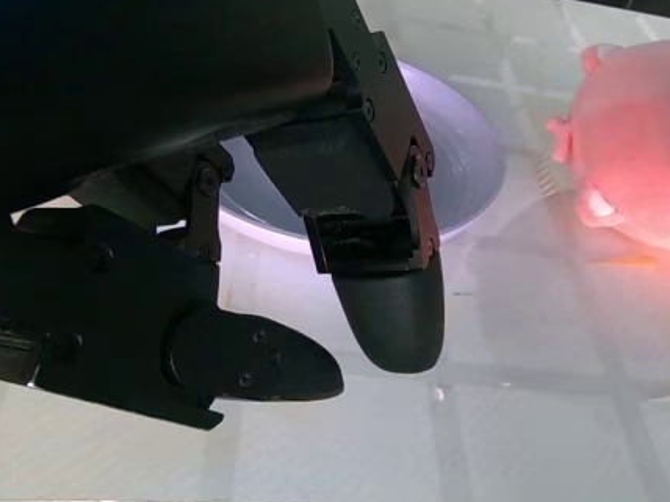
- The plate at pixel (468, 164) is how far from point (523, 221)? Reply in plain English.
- About 4.8 cm apart.
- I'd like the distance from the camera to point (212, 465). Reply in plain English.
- Around 23.1 cm.
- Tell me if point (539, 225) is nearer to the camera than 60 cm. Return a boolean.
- true
